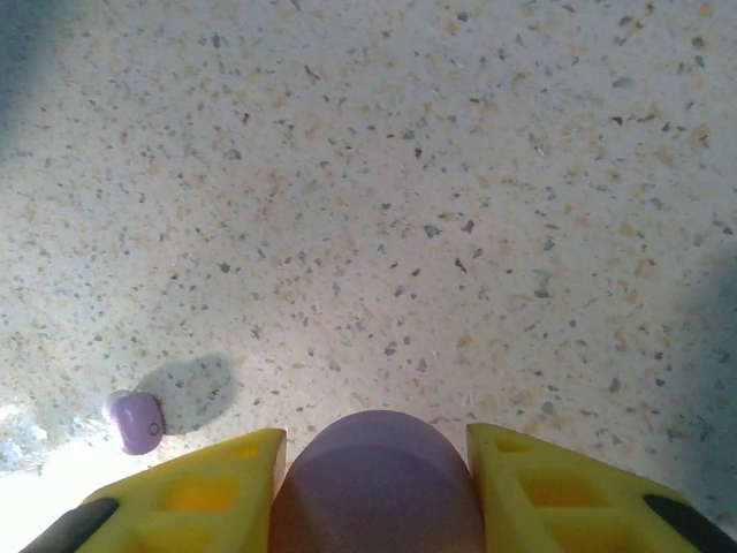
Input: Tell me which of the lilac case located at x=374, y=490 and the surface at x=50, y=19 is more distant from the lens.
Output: The surface at x=50, y=19 is the farther one.
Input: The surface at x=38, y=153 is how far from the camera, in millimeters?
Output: About 189 millimeters from the camera.
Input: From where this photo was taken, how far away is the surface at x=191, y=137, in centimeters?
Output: Its depth is about 15.3 centimeters.
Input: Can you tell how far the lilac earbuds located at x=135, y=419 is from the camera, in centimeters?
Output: Roughly 15.3 centimeters from the viewpoint.
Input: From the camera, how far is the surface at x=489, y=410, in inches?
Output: Somewhere near 4.5 inches.
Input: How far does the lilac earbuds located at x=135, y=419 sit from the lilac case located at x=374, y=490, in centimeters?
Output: Roughly 11.2 centimeters in a straight line.
